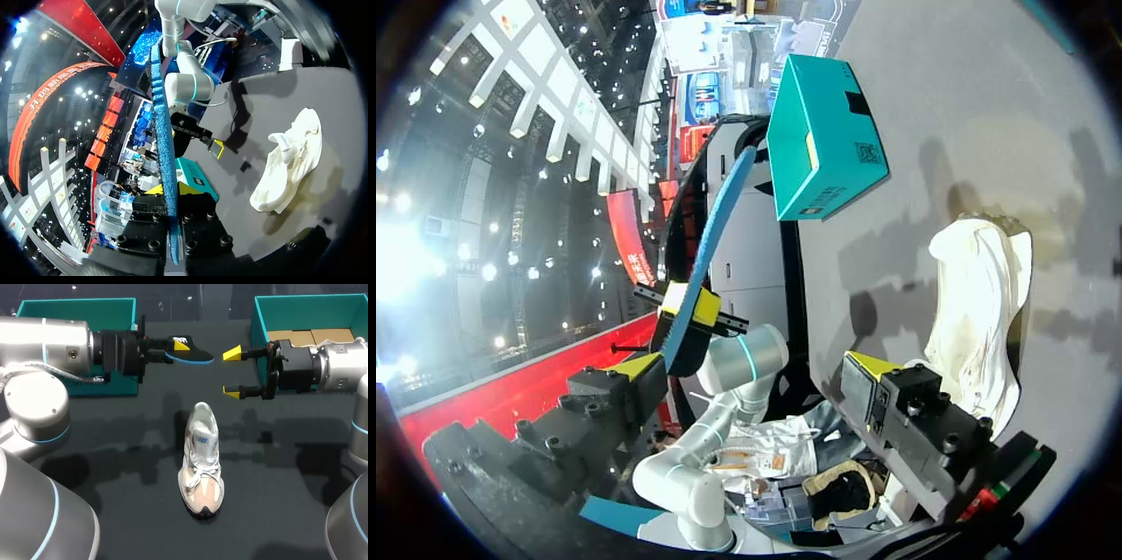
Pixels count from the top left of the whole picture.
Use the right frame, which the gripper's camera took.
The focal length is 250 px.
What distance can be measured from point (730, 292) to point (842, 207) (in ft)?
7.12

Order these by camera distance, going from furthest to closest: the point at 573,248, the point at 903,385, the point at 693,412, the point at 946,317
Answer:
the point at 573,248 → the point at 693,412 → the point at 946,317 → the point at 903,385

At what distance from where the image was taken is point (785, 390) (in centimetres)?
256.5

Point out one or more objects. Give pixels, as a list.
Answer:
- shoe [977,308]
- insole [717,240]

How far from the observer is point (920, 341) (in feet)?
1.06

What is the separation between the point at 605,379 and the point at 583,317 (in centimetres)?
617.8

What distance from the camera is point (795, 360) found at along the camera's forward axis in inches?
104.16

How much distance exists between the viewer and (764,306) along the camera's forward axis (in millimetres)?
2709

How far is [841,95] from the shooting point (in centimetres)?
36.8

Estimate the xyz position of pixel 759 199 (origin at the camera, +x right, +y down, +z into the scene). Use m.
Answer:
(0.051, -0.798, 2.750)

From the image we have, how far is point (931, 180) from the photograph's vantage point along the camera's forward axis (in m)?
0.27

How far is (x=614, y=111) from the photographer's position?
5.42 metres

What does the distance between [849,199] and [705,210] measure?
7.923ft

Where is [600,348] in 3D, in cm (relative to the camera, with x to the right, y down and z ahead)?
(-365.2, 188.3, 483.4)

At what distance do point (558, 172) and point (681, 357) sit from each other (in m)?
6.21

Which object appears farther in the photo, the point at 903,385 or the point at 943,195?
the point at 943,195

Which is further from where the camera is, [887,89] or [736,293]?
[736,293]

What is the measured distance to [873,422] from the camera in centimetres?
7.4
